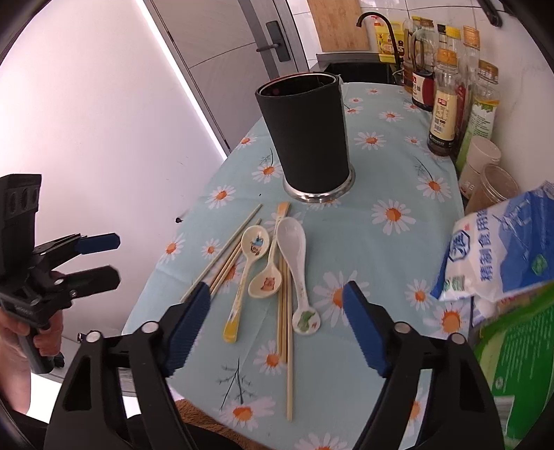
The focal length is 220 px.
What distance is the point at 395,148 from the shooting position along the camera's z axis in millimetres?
333

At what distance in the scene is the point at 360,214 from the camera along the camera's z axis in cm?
27.6

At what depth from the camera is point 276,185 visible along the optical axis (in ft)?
1.173

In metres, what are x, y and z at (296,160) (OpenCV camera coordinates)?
(0.025, -0.084, 0.269)

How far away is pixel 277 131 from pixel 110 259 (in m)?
1.410

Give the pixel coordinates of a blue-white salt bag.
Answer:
[504, 250]

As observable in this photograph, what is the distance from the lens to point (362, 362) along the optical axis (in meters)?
0.170

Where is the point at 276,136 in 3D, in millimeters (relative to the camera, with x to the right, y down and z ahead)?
(-1, -112, 254)

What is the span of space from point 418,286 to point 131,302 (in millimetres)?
1676

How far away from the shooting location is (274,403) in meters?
0.166

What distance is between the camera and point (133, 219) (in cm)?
121.7

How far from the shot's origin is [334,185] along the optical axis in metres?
0.298

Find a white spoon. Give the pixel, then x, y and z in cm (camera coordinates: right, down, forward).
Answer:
(293, 240), at (2.0, 1.9, 26.8)

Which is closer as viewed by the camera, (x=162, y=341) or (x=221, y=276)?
(x=162, y=341)

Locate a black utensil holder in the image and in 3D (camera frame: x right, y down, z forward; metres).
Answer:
(308, 138), at (0.037, -0.101, 0.236)

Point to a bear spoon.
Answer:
(265, 285)

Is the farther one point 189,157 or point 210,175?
point 210,175

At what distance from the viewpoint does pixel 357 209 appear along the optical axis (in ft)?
0.924

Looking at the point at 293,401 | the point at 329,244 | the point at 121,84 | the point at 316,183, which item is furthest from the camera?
the point at 121,84

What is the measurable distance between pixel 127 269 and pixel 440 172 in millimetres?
1645

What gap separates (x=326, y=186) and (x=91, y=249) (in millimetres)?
314
